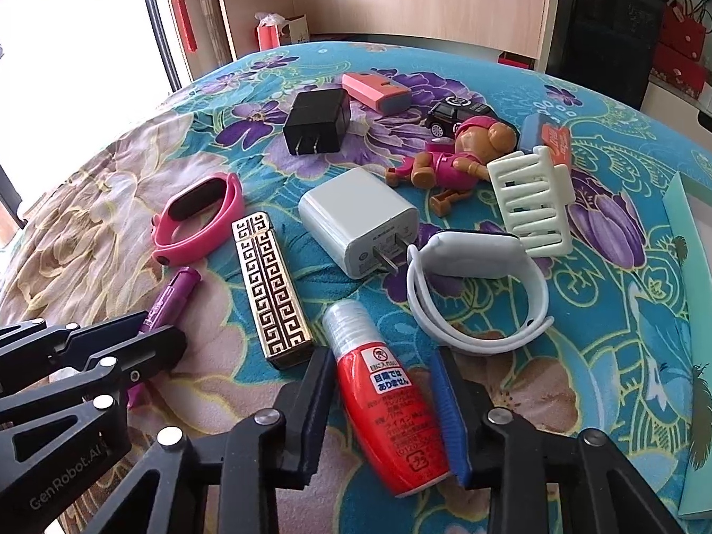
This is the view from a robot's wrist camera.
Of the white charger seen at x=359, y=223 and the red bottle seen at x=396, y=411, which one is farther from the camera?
Looks like the white charger.
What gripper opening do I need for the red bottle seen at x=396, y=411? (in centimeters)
2.3 centimeters wide.
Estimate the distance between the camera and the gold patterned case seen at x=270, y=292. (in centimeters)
The camera is 12.9 centimeters from the gold patterned case seen at x=270, y=292.
